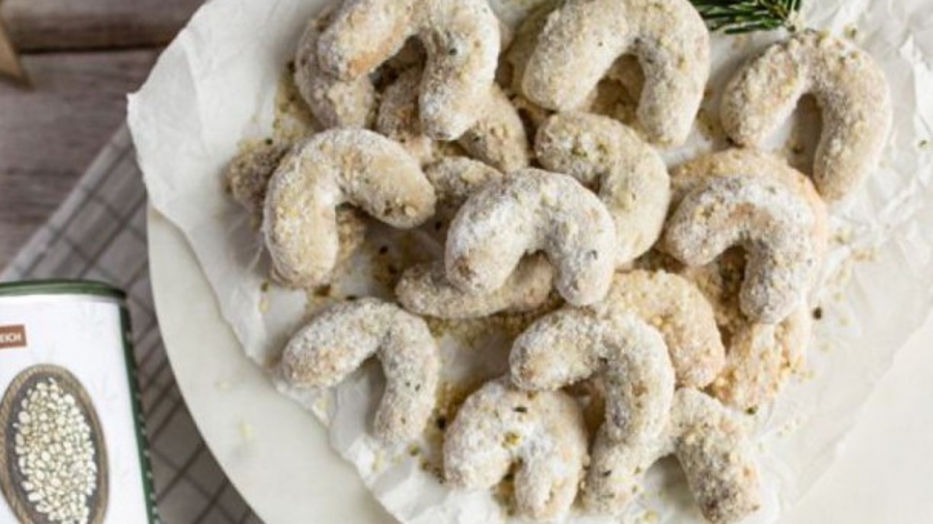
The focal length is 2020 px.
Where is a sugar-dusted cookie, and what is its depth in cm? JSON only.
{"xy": [612, 39], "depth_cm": 50.8}
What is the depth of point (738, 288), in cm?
51.7
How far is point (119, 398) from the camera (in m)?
0.505
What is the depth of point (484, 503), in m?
0.521
